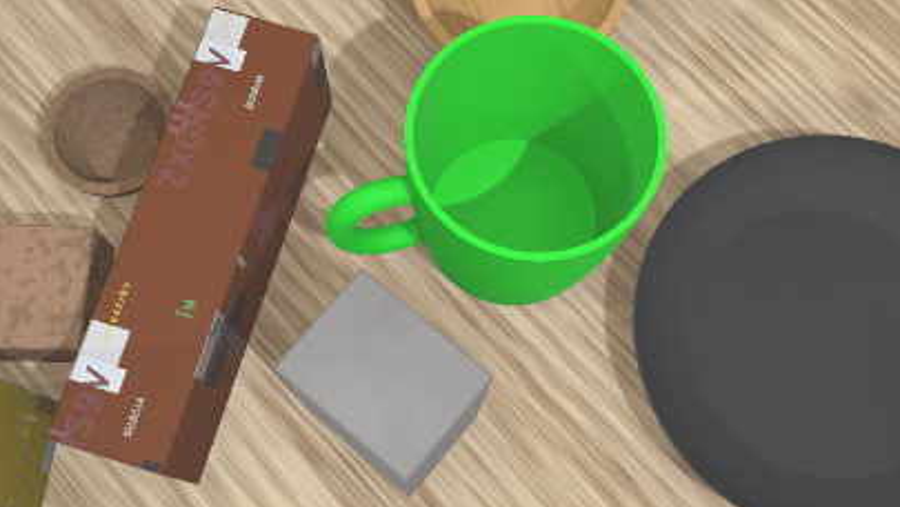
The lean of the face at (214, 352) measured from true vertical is 1°.
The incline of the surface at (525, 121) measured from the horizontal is 83°.
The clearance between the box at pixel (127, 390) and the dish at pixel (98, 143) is 0.8 centimeters.
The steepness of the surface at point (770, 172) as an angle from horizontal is 33°.
